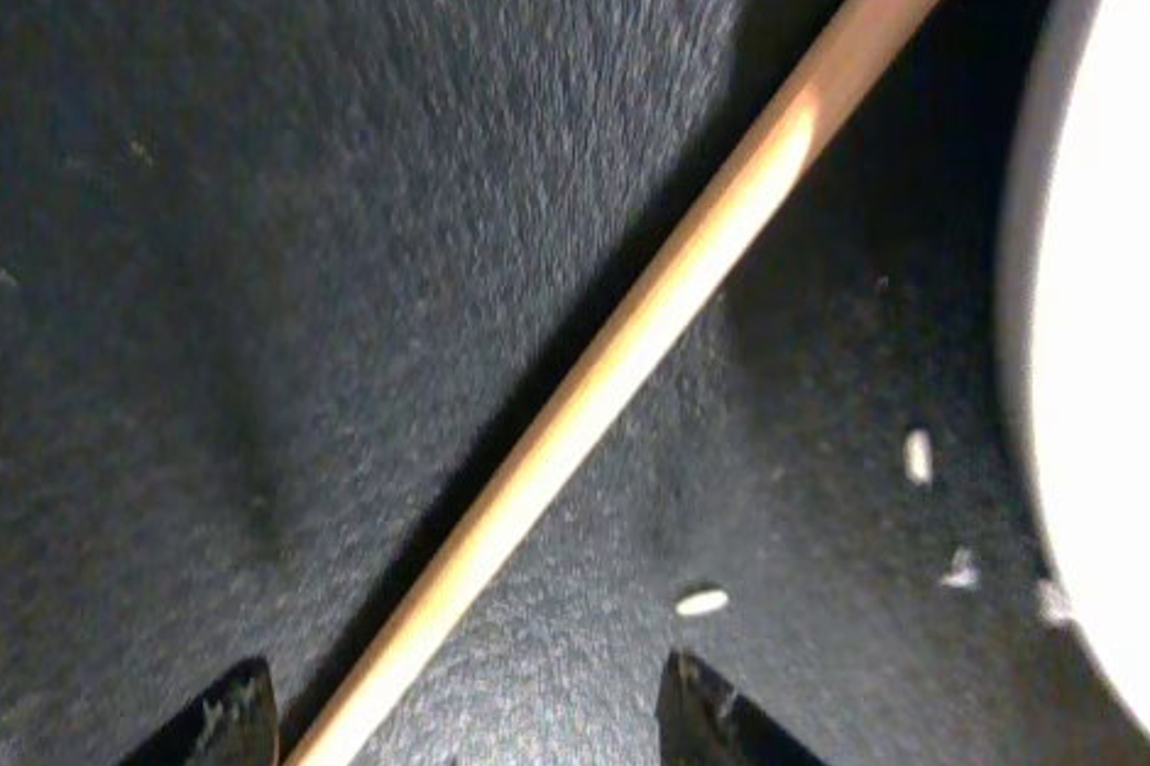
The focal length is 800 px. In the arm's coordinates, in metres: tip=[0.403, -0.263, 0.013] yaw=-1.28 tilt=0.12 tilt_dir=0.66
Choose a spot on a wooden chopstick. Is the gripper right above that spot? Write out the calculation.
Wooden chopstick: at (620, 392)
Where the gripper would land: (472, 622)
Error right in the image ≈ 0.017 m
Error up in the image ≈ 0.035 m
Image right, in the arm's axes = (cos(yaw), sin(yaw)) = (cos(-1.28), sin(-1.28)) = (0.287, -0.958)
Image up, in the arm's axes = (-sin(yaw), cos(yaw)) = (0.958, 0.287)
Move = error right * image right + error up * image up = 0.017 * (0.287, -0.958) + 0.035 * (0.958, 0.287) = (0.038, -0.006) m
Goal = tip + move = (0.403, -0.263) + (0.038, -0.006) = (0.441, -0.269) m
Distance to move = sqrt(0.038^2 + (-0.006)^2) = 0.038 m
Lined up (within 0.02 m)? 0.038 >= 0.02, so no
